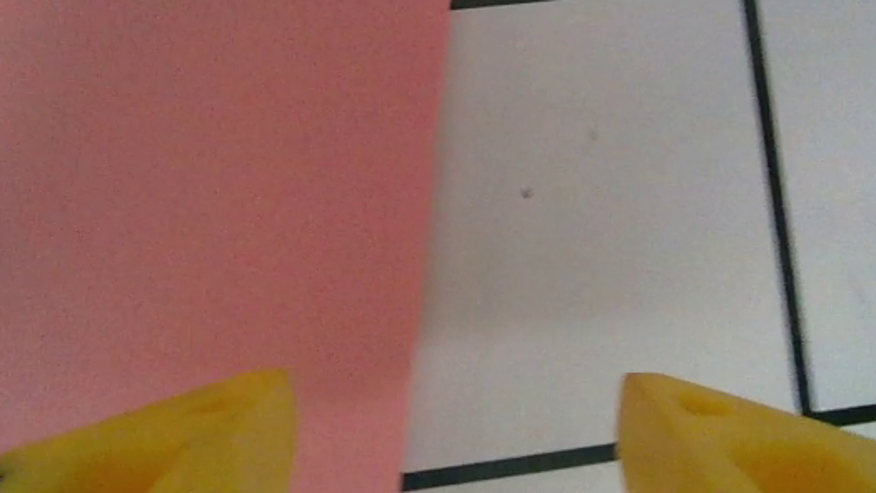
Are the gripper fingertips closer than 5 inches to the pink paper at <216, 92>? Answer yes or no.
=> Yes.
